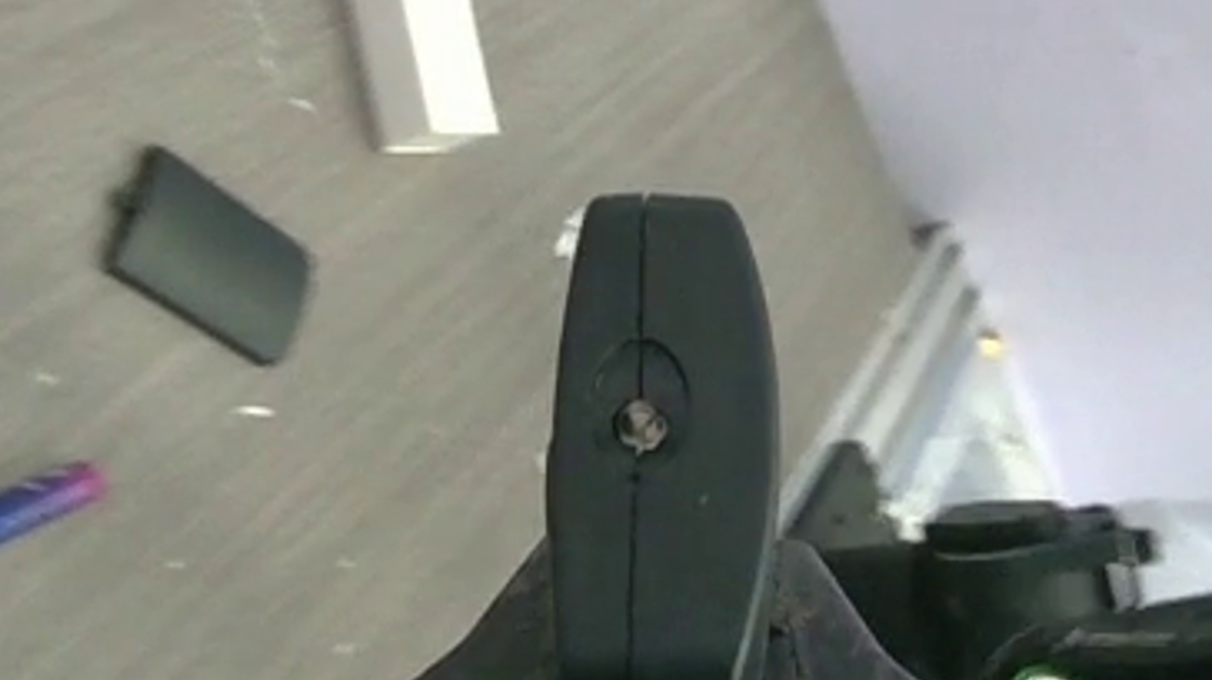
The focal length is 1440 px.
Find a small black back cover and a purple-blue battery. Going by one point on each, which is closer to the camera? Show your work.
Small black back cover: at (208, 258), depth: about 37.8 cm
Purple-blue battery: at (61, 491), depth: about 32.5 cm
Compare the depths: 32.5 < 37.8
Closer to the camera: purple-blue battery
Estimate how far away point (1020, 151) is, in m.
0.78
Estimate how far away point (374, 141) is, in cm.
44.6
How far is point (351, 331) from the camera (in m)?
0.42
